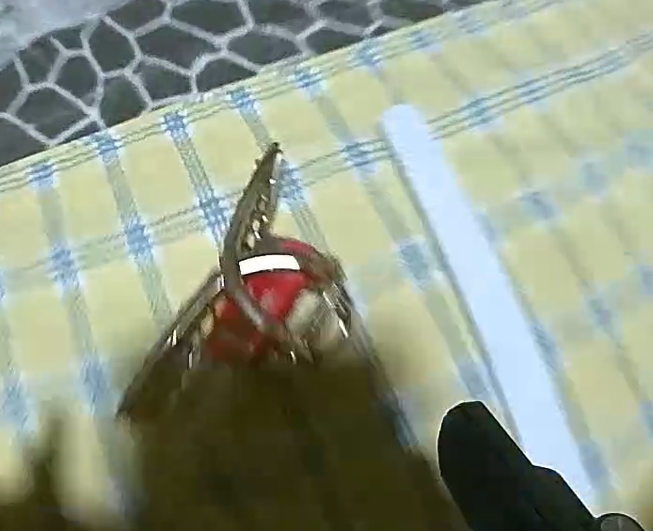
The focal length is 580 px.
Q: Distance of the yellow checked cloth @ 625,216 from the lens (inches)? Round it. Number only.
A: 8
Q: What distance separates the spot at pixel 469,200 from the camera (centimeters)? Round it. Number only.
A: 21
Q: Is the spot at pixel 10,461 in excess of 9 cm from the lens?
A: yep
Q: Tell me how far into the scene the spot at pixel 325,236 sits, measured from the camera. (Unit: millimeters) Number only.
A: 202
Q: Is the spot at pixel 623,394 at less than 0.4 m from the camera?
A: yep
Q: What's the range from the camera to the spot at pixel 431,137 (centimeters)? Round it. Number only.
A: 22
